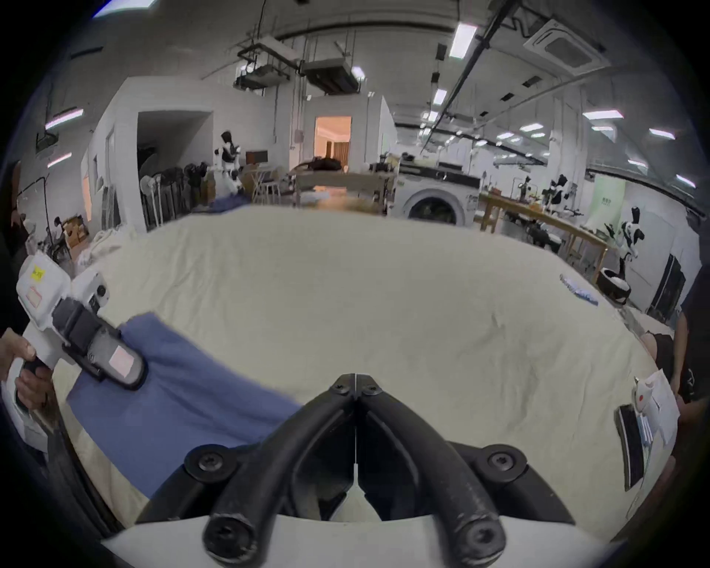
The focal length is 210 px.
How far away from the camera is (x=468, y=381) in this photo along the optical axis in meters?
0.208

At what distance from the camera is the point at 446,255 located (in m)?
0.541

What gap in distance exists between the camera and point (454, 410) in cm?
17.7

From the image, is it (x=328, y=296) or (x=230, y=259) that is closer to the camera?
(x=328, y=296)

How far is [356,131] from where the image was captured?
16.694 ft

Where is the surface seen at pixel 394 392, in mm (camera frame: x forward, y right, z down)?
(199, 42, 113)

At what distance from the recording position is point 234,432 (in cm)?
14.4

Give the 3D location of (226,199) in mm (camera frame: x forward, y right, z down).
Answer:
(987, -725, -482)

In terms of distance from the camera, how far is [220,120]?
322.5 cm

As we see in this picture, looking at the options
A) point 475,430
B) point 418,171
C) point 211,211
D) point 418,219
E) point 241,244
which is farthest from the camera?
point 418,219

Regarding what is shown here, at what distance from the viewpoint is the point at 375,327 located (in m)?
0.284

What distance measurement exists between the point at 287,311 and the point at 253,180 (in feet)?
15.998

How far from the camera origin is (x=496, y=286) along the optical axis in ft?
1.348

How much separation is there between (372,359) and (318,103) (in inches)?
284.10

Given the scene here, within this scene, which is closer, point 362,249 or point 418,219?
point 362,249

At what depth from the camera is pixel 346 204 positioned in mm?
1871

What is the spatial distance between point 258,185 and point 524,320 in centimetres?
500.6

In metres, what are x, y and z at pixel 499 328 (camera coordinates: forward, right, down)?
(0.287, 0.236, 0.073)

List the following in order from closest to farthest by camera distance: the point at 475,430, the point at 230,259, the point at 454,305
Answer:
the point at 475,430 < the point at 454,305 < the point at 230,259

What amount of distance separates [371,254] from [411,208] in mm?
1060

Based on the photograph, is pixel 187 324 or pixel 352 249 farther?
pixel 352 249

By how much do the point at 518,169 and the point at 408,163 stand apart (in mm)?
7517

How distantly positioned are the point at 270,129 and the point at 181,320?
6.829 metres
